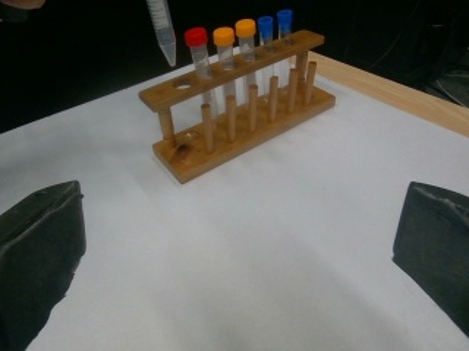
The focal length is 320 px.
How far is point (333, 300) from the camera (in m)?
0.24
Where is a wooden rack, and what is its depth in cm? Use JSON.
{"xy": [192, 149], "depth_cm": 36.1}
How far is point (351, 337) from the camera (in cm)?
21.9
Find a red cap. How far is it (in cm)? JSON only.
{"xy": [197, 40], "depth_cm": 30.6}
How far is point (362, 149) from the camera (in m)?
0.36
